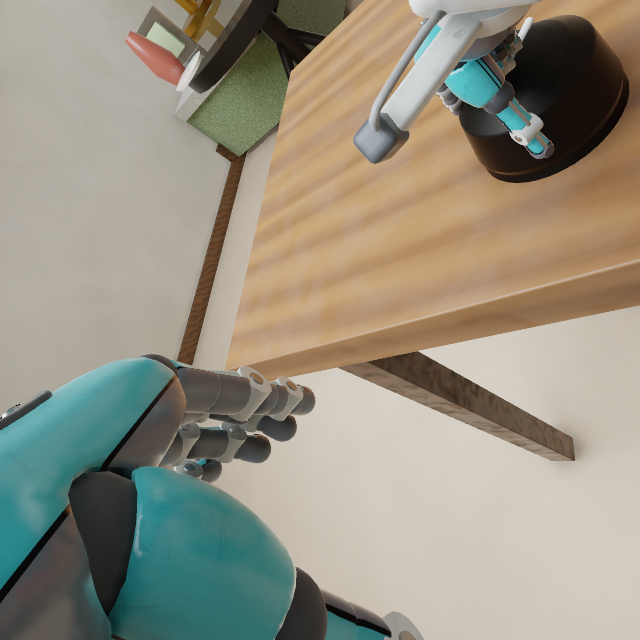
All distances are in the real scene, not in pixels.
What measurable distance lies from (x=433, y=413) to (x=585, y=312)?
99.9 centimetres

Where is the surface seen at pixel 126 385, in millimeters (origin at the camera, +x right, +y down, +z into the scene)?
(-32, 11, 71)

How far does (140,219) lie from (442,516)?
2229 millimetres

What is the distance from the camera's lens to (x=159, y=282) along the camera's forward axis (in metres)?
2.480

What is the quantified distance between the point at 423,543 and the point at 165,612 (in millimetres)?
1205

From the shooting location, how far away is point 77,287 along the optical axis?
7.108ft

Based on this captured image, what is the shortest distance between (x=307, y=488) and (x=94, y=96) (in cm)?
245.5

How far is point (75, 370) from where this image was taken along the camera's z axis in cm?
207.6

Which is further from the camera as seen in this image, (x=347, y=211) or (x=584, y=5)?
(x=347, y=211)

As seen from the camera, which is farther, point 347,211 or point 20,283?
point 20,283

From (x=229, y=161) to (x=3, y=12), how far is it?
1.380 m

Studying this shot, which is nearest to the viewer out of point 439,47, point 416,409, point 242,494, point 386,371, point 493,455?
point 439,47

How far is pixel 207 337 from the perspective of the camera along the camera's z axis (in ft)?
8.127

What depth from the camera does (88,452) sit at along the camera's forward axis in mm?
55

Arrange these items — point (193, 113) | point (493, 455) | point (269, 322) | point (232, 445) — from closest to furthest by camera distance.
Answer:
point (232, 445) < point (269, 322) < point (493, 455) < point (193, 113)

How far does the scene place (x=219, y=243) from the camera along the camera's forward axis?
2.813 m

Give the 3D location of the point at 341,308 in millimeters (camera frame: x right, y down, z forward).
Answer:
(18, -10, 364)

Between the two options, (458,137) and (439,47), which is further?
(458,137)

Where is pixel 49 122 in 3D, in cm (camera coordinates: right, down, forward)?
(-142.3, -103.9, 225.4)

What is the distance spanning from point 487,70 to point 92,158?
8.754 ft

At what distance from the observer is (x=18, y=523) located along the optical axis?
43 mm

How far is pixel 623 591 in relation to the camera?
0.784 m

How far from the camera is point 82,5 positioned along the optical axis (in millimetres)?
2537
